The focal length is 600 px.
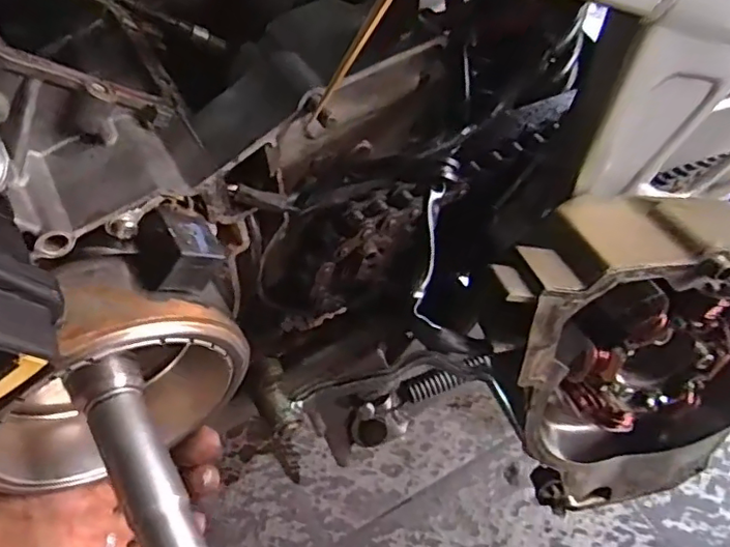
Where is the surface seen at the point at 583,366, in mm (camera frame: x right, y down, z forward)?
(95, 41, 270)

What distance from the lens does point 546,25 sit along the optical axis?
0.218 m

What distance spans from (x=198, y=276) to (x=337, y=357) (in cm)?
18.0

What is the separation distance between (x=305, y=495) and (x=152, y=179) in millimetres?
493

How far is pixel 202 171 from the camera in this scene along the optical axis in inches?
8.26

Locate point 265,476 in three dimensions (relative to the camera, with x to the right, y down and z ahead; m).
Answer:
(-0.107, 0.217, 0.624)

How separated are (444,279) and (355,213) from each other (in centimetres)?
7.5

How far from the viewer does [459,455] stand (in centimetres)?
64.6

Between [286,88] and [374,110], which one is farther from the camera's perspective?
[374,110]

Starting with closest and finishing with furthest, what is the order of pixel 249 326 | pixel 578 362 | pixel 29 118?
1. pixel 29 118
2. pixel 578 362
3. pixel 249 326

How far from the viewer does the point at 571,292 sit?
221 mm

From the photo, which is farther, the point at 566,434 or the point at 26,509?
the point at 566,434

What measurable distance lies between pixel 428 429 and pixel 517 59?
50.8 cm

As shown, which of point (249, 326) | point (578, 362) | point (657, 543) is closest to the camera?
point (578, 362)

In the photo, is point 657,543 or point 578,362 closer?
point 578,362

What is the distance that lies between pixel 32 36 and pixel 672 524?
2.231ft

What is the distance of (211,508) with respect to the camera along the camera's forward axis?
1.967ft

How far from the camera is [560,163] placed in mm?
270

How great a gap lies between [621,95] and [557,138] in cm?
4.2

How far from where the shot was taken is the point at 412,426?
2.195 ft

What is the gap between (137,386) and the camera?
0.780 ft

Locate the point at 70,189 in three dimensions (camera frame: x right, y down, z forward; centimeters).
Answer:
(-10.3, -3.0, 20.1)

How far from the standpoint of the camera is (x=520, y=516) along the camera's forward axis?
2.012 feet
